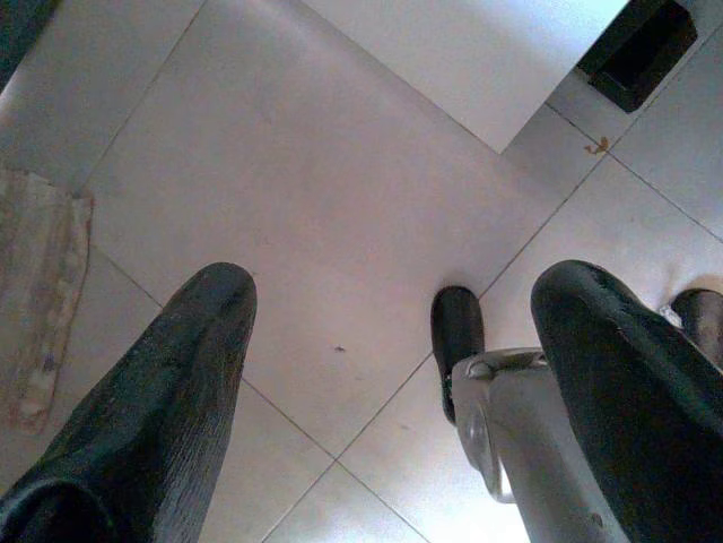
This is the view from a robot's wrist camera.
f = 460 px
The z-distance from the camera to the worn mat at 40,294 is 70.9 centimeters.
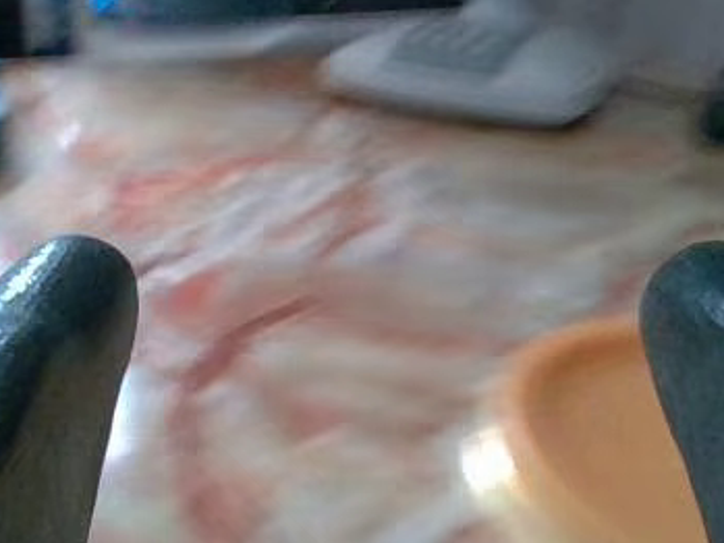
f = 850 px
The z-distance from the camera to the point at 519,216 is 49.4 centimeters.
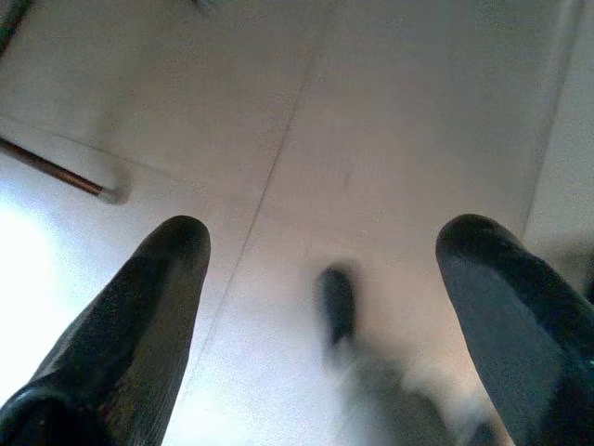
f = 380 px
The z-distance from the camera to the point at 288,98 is 65.7 centimeters.
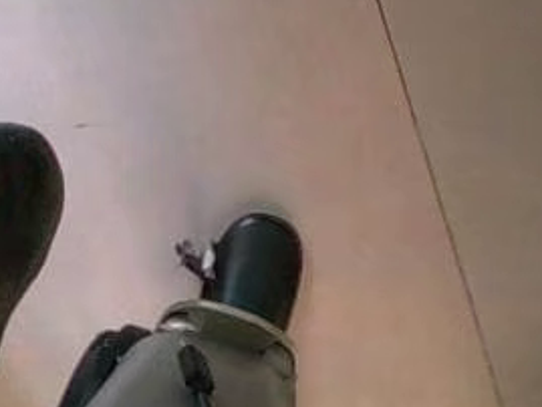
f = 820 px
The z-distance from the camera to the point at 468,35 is 60.2 centimeters.
